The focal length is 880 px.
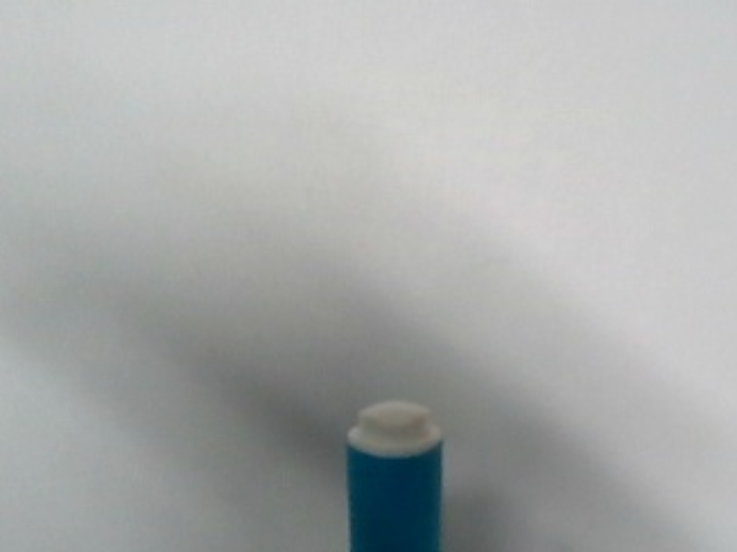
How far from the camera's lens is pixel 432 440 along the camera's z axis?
14.6 centimetres

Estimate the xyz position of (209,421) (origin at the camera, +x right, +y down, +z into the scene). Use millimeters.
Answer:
(-39, 36, 219)

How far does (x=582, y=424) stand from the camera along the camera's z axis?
0.700ft

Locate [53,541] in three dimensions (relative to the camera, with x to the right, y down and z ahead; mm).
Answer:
(-78, 67, 222)

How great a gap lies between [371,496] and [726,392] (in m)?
0.113

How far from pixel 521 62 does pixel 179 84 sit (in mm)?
81

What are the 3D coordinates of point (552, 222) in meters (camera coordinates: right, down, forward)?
(0.045, -0.013, 0.212)

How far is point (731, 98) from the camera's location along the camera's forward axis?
0.209m

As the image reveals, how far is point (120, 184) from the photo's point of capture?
0.218 meters

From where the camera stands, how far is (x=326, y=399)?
0.711 ft

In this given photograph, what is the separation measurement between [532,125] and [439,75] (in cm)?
2.5

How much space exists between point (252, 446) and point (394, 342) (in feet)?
0.144

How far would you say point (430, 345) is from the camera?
0.705 feet

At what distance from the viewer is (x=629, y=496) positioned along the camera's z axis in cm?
21.3

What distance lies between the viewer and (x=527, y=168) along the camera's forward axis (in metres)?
0.212

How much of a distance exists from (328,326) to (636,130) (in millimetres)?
89

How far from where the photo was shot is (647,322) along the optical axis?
0.212 meters

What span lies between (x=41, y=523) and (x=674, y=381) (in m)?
0.162
